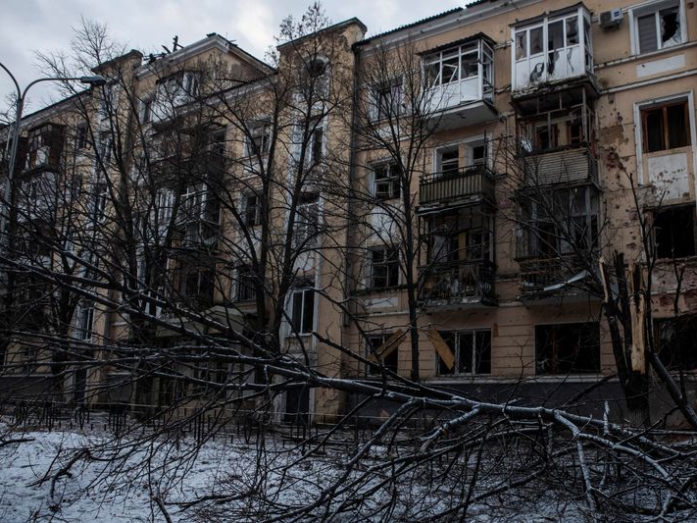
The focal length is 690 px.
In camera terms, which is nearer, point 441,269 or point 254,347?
point 254,347

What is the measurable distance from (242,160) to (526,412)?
57.6ft

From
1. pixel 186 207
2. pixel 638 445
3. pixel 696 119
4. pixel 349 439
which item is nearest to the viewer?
pixel 638 445

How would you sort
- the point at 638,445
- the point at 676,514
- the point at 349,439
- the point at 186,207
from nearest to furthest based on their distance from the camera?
the point at 676,514 < the point at 638,445 < the point at 349,439 < the point at 186,207

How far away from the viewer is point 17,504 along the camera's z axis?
802 centimetres

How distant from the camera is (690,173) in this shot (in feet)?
54.8

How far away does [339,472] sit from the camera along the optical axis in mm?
7414

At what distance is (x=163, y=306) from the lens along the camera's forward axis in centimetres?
603

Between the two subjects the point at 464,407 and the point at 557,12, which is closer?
the point at 464,407

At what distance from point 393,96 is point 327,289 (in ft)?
20.8

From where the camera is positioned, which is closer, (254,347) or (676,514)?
(676,514)

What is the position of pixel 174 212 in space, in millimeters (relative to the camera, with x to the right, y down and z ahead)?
(-4637, -1303, 18380)

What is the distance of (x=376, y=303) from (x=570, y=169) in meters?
6.88

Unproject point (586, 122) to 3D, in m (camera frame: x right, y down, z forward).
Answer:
(6.08, -3.55, 17.74)

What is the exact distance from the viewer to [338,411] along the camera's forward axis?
19.5 m

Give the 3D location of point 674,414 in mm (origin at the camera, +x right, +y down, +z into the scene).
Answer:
(6992, 3276, 14917)

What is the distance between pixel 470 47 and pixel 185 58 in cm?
1215

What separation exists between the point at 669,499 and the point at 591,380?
12443 mm

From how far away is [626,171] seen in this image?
17.5 metres

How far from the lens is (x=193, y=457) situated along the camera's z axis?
637 cm

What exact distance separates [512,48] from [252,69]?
491 inches

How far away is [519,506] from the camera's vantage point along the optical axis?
6664 millimetres

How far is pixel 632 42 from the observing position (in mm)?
18257
